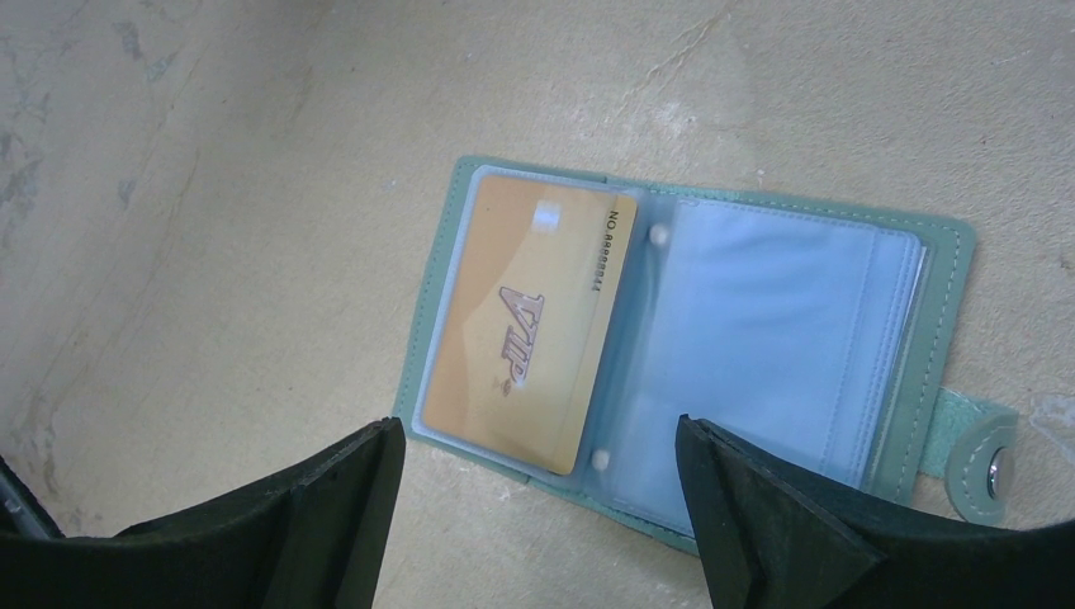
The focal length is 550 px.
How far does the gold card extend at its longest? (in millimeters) 86 millimeters.
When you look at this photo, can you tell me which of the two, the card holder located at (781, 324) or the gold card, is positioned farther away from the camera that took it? The gold card.
